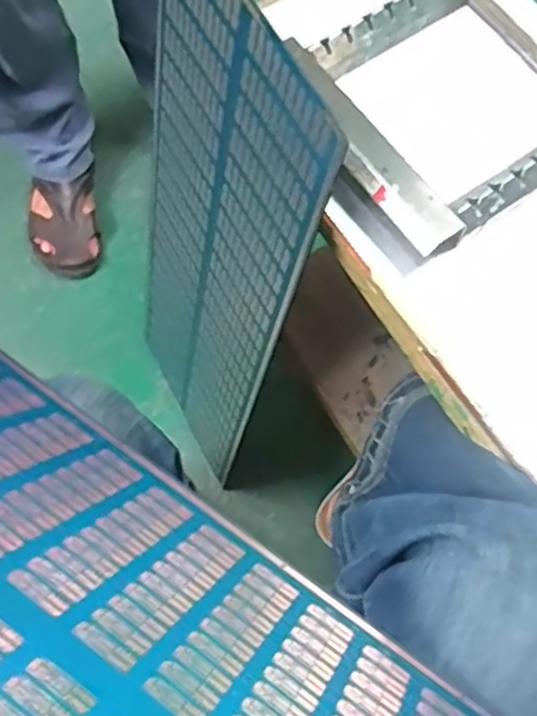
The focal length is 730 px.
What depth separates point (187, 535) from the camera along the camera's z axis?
0.325 metres

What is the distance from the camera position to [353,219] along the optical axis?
526mm

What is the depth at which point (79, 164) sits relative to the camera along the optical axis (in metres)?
1.057

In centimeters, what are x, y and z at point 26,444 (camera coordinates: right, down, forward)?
(-10.7, 3.9, 32.6)

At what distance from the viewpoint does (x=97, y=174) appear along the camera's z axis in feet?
3.746

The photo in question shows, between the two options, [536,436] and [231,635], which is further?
[536,436]

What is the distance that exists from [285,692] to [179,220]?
21.91 inches

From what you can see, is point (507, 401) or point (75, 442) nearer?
point (75, 442)

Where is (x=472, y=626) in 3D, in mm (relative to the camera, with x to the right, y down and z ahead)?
(98, 130, 341)

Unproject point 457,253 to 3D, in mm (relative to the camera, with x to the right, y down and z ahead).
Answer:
(137, -75, 530)

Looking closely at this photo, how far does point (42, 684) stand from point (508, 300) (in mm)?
412

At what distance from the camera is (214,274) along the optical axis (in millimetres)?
708

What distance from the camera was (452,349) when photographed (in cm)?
49.9

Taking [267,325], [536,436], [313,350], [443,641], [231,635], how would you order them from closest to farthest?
[231,635] → [443,641] → [536,436] → [267,325] → [313,350]

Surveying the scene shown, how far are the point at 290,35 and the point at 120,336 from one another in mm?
588

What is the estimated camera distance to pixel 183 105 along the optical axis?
64.4cm

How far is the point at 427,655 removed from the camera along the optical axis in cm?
34.8

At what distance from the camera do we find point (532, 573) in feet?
1.134

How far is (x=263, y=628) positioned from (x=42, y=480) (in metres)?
0.111

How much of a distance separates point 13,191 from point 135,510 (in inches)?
35.66

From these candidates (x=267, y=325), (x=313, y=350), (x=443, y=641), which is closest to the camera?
(x=443, y=641)

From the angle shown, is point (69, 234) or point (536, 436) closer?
point (536, 436)

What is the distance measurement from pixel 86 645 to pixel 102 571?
1.50 inches
